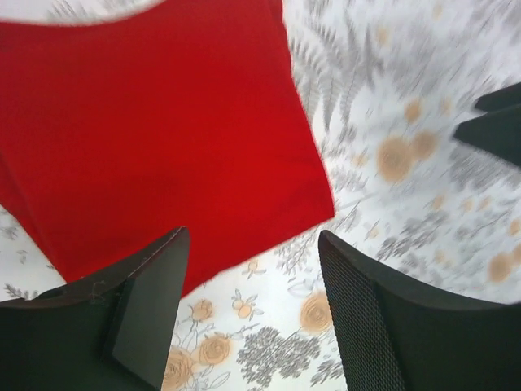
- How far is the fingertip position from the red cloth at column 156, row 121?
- 5 in
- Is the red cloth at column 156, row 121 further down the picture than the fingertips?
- no
